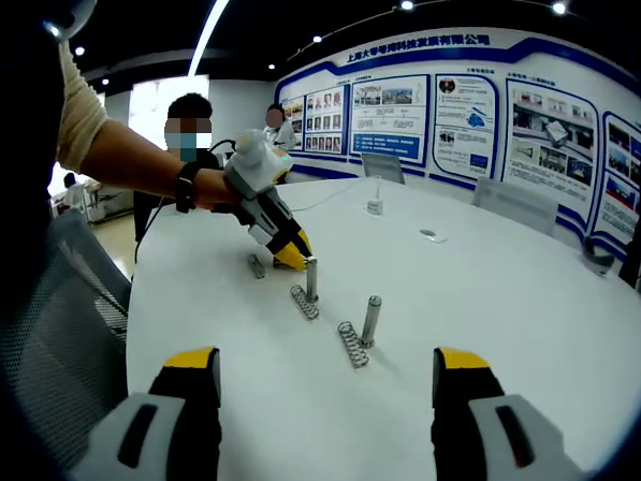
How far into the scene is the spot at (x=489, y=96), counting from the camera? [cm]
126.9 centimeters
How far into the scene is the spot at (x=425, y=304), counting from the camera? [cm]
26.0 centimeters
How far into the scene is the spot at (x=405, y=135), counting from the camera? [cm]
216.1 centimeters
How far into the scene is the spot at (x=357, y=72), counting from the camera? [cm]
236.2 centimeters
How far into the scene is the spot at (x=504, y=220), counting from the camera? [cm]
67.8 centimeters
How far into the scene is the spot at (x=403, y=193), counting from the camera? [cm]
90.1 centimeters
